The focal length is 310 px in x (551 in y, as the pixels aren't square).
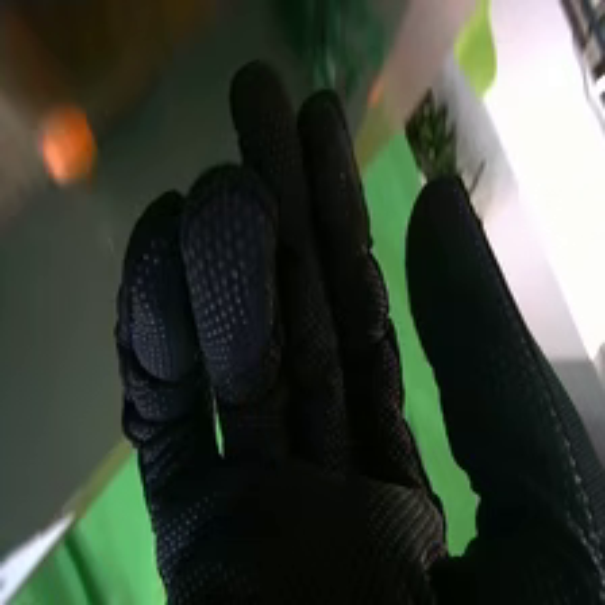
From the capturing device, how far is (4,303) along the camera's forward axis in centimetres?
10.6

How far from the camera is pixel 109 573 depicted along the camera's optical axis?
3.890ft

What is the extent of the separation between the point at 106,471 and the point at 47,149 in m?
0.310

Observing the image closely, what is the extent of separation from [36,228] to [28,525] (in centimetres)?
25.1

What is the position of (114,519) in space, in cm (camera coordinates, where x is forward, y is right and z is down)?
(120.3, -75.8, 49.1)

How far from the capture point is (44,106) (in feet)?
0.259

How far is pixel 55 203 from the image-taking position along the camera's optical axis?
97 mm

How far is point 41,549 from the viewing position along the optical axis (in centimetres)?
33.3

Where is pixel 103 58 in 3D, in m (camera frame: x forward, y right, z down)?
(0.084, -0.056, -0.038)

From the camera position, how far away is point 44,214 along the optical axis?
0.097 meters

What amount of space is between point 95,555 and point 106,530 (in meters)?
0.062

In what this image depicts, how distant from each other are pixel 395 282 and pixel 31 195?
1.372 m

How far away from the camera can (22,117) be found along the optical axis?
0.253ft

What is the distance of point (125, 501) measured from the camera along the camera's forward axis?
1.209 meters

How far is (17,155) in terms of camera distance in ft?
0.266

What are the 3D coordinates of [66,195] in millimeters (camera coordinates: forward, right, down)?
(99, -78, -19)
